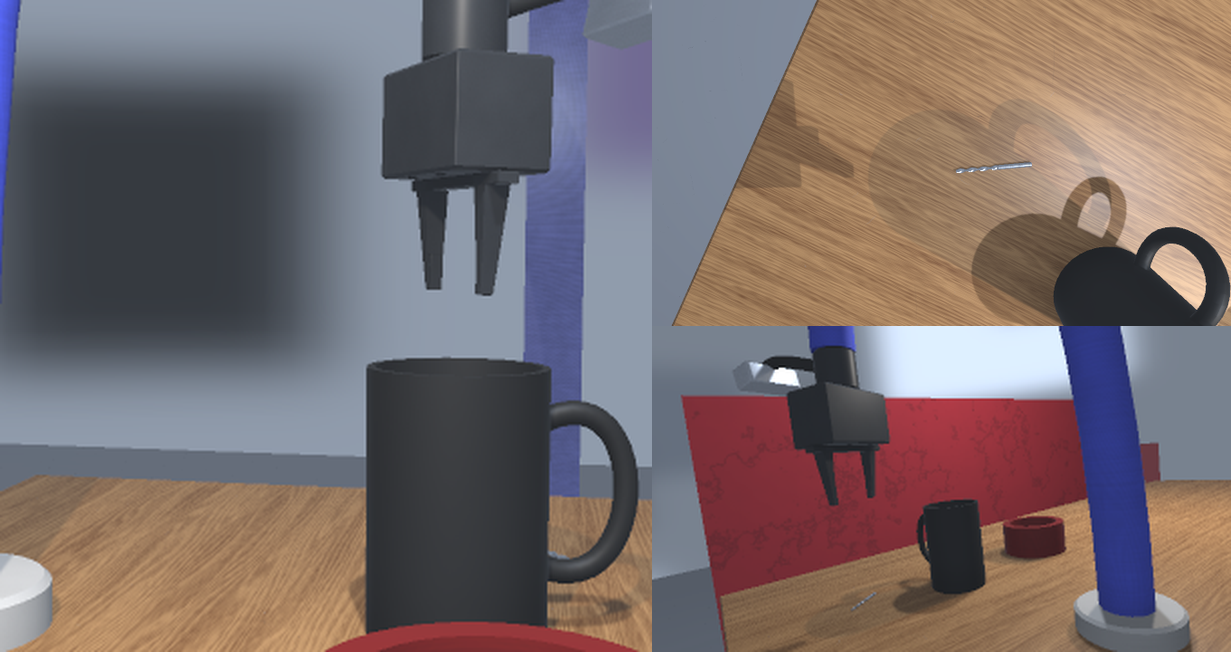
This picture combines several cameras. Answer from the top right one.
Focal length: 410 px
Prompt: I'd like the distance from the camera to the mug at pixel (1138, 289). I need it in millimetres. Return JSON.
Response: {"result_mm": 234}

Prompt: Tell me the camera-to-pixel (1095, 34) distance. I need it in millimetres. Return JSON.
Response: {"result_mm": 258}

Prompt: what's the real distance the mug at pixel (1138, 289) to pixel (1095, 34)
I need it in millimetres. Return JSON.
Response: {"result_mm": 156}

